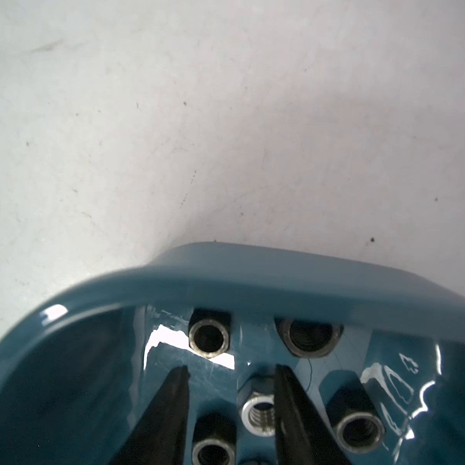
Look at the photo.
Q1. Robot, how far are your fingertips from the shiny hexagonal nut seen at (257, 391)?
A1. Estimated at 2.4 cm.

